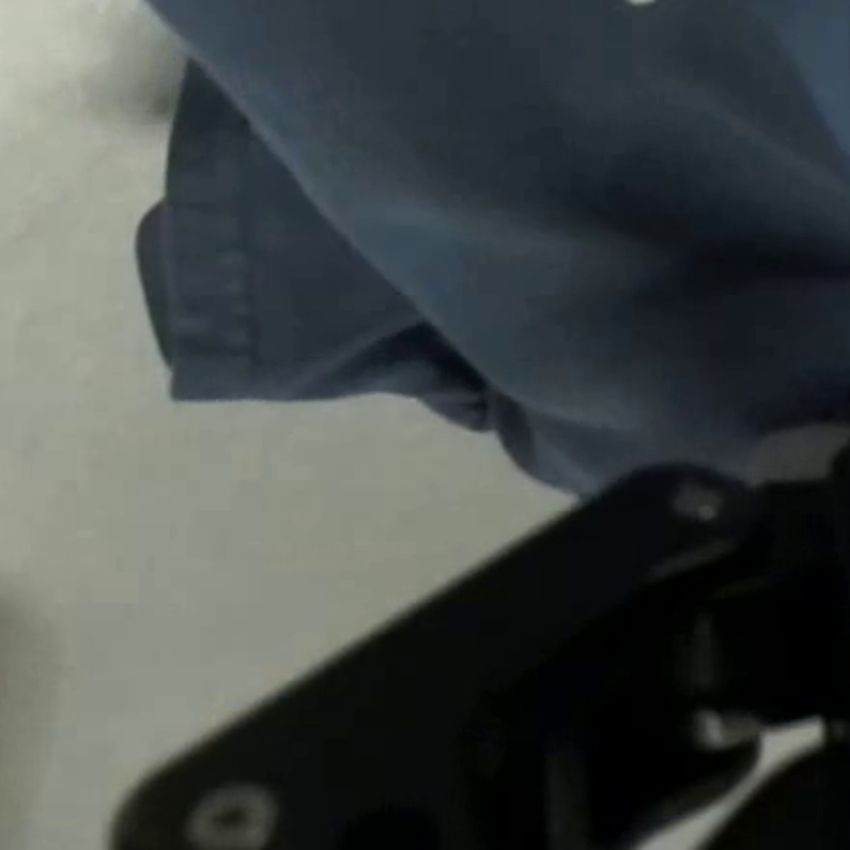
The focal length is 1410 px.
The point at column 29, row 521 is 0.0 cm above the table.
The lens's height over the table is 26.2 cm.
